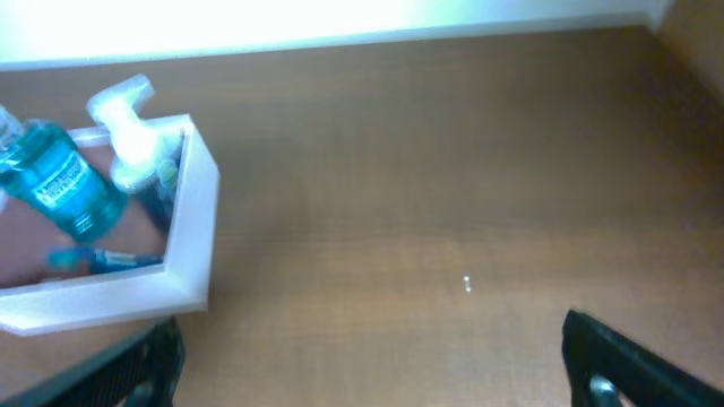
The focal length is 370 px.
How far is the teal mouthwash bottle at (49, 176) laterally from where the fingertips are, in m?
left 0.313
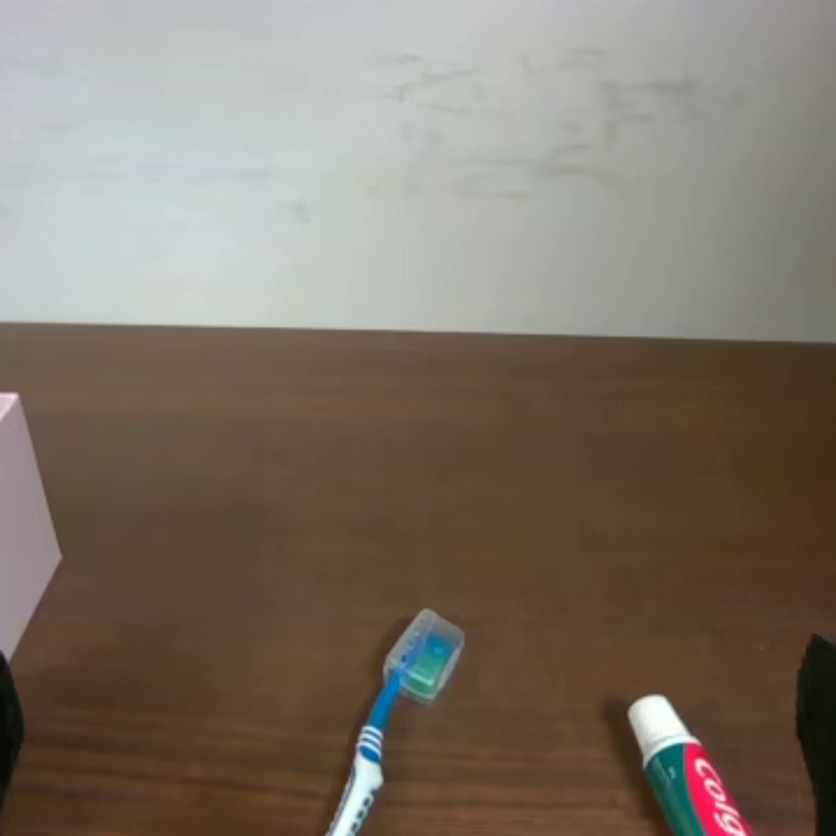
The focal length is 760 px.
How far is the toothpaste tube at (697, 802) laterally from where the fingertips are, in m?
right 0.103
